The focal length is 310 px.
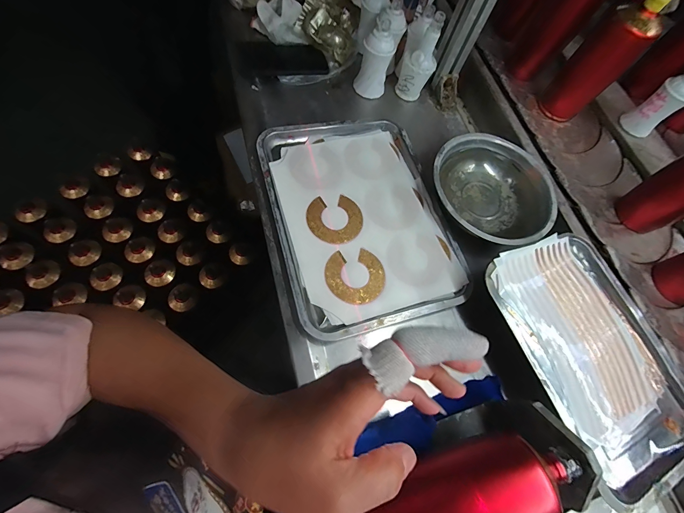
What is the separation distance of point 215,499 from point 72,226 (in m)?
0.876

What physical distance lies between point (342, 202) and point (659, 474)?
1.676 ft

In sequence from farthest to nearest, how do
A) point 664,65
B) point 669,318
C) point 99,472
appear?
1. point 664,65
2. point 669,318
3. point 99,472

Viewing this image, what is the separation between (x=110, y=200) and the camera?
2.955 ft

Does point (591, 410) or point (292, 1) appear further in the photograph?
point (292, 1)

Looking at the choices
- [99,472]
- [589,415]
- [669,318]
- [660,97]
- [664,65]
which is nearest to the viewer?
[99,472]

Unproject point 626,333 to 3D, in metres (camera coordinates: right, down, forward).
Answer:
(0.393, 0.106, 0.430)

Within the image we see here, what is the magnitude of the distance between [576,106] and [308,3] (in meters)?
0.552

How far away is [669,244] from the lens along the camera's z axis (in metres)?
0.544

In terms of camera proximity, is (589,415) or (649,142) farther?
(649,142)

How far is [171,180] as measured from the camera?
0.927 meters

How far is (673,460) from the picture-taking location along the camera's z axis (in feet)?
1.218

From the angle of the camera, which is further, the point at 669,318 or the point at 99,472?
the point at 669,318

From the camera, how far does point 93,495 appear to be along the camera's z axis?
0.620ft

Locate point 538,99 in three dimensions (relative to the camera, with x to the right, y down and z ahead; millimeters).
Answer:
(396, -318, 629)

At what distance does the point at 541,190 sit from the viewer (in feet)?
1.694

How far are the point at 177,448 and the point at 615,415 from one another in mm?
498

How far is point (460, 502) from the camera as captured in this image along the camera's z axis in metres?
0.276

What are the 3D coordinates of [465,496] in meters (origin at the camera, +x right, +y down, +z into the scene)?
(0.110, 0.214, 0.277)

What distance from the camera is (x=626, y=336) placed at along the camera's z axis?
0.429 metres

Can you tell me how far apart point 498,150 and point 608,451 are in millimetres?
445

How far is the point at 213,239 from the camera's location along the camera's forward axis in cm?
87.2

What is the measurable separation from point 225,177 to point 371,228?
63.3cm
